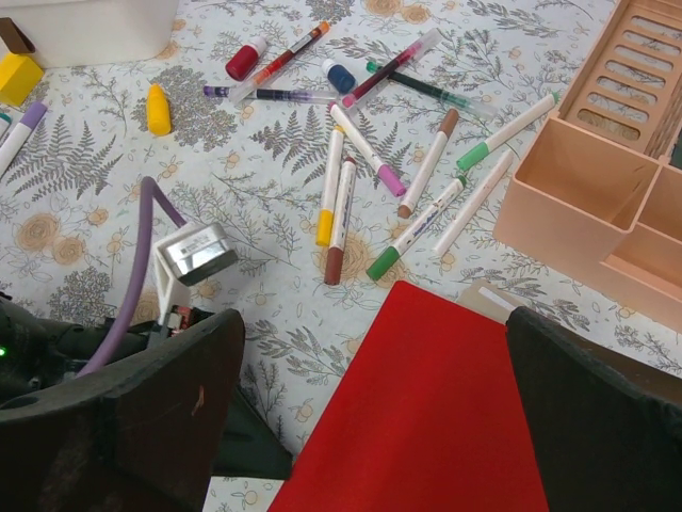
The real-world distance between the spot at pixel column 102, row 469 and the spot at pixel column 222, row 356 is approximately 2.2 inches.
The spot at pixel column 194, row 148 has a depth from the camera of 18.4 inches.
In the depth comparison of the spot at pixel column 102, row 469 and the spot at pixel column 678, row 51, the closer one is the spot at pixel column 102, row 469.
The depth of the spot at pixel column 222, row 356 is 5.2 inches.
Weighing the spot at pixel column 261, row 193 against the spot at pixel column 65, row 451 for camera distance, the nearer is the spot at pixel column 65, row 451.
